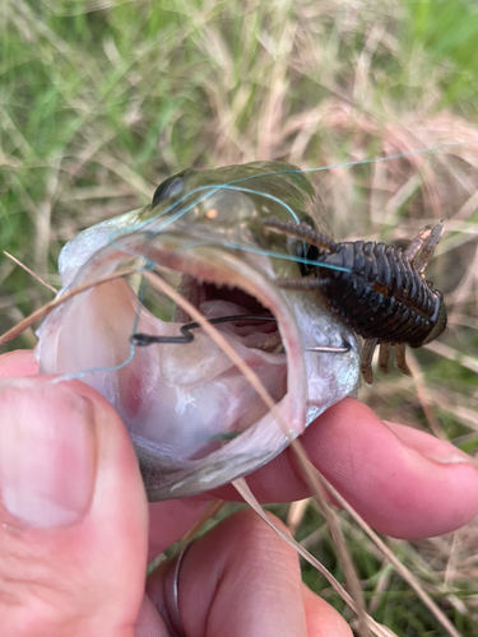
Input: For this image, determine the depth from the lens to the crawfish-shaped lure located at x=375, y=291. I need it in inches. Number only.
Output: 5.8
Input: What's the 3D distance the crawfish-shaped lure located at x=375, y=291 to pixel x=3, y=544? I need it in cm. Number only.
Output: 8.6
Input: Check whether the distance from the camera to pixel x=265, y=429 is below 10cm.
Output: No
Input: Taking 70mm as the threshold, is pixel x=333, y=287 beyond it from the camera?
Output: Yes
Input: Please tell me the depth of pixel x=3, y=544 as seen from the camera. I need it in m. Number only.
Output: 0.127
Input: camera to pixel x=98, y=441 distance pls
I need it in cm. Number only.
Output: 12.6
